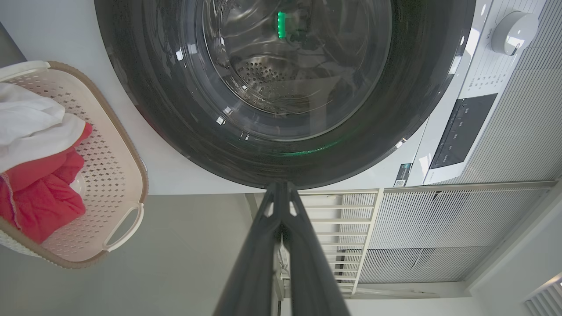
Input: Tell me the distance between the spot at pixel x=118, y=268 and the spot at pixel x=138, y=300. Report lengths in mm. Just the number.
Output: 158
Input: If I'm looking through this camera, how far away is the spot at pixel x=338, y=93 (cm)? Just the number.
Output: 39.9
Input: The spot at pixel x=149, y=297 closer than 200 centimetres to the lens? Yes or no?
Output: Yes
